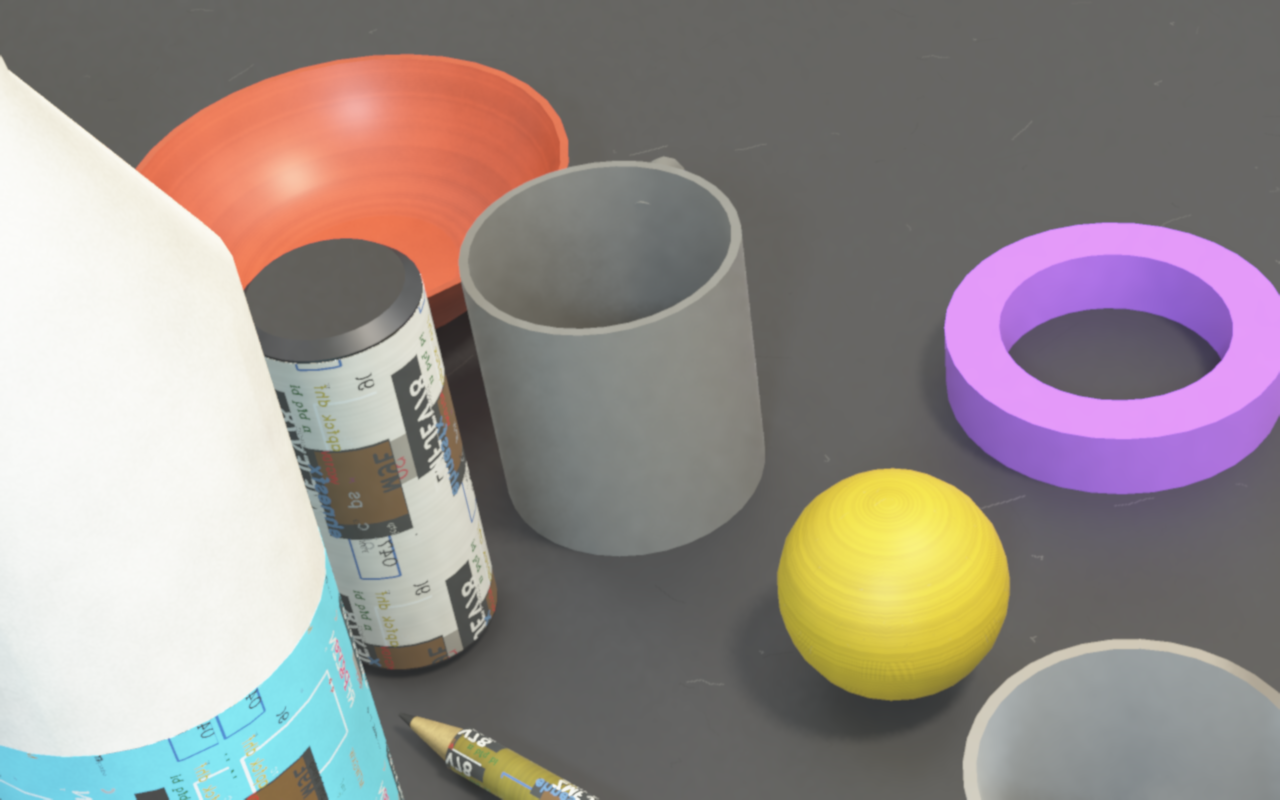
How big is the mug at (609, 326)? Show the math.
Real span: about 12.7 cm
Opposite edges: (589, 164), (638, 554)
Span in pixels = sqrt((638 - 589)^2 + (554 - 164)^2) = 393 px
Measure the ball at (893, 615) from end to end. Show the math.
Real span: about 6.5 cm
Opposite edges: (893, 469), (893, 699)
Span in pixels = 699 - 469 = 230 px
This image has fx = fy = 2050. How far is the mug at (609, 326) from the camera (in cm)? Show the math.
Depth = focal length * real span / span in pixels = 2050 * 12.7 / 393 = 66.2 cm
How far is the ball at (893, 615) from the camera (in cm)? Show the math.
Depth = focal length * real span / span in pixels = 2050 * 6.5 / 230 = 57.9 cm
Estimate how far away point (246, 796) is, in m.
0.441
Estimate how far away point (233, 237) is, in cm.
80.0
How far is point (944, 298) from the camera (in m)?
0.740
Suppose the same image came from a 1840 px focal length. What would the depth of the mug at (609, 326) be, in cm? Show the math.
Depth = focal length * real span / span in pixels = 1840 * 12.7 / 393 = 59.5 cm
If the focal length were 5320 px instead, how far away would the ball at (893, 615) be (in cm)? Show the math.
Depth = focal length * real span / span in pixels = 5320 * 6.5 / 230 = 150.3 cm
